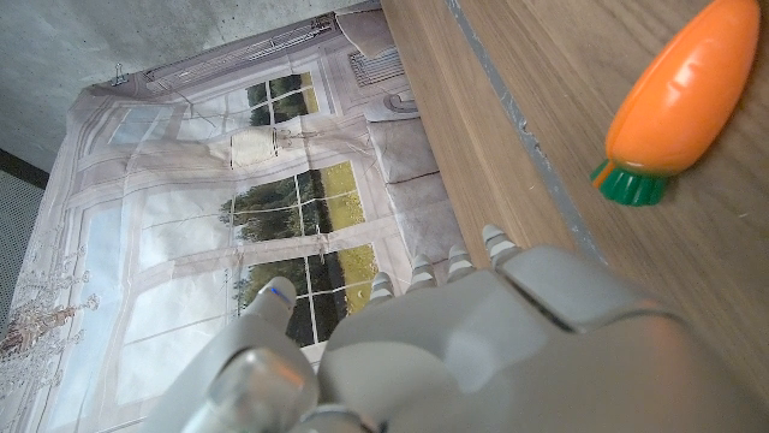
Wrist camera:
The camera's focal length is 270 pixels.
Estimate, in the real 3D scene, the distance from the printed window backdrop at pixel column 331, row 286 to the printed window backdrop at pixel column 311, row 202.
180mm.

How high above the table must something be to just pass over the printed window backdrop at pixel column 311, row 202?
427mm.

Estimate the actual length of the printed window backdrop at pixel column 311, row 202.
248mm.

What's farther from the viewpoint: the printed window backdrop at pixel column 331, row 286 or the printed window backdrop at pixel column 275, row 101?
The printed window backdrop at pixel column 275, row 101.

